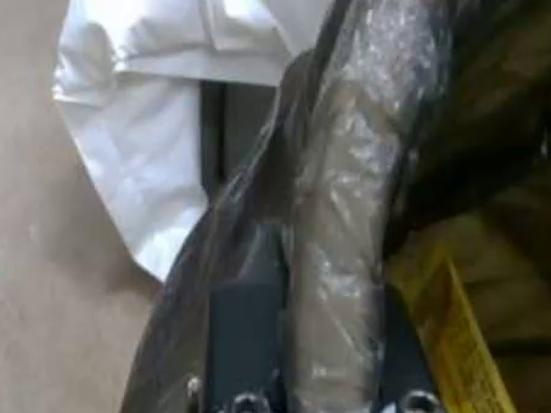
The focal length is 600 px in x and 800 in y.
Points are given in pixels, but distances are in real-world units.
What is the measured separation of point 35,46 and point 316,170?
1.093 meters

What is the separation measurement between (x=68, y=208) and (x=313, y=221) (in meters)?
0.747

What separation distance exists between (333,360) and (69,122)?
0.579 meters

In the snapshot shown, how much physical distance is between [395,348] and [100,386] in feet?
1.822

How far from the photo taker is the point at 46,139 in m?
0.897

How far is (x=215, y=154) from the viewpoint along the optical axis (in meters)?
0.845

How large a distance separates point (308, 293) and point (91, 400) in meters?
0.551

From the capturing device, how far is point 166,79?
654 mm

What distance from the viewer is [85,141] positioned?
629 millimetres

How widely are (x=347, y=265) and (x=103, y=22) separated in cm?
52.4

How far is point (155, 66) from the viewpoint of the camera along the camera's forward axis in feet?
2.041

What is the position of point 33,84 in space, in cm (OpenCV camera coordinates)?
(-40.8, -15.4, 99.3)

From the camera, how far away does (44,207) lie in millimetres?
790

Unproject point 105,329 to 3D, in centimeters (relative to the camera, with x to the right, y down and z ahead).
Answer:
(-19.6, 10.7, 66.6)

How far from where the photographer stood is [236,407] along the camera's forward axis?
0.098 metres

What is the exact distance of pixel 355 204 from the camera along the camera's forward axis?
0.351 ft

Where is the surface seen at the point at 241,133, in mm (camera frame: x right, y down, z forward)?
(-48, -74, 828)

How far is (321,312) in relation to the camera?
0.104 metres
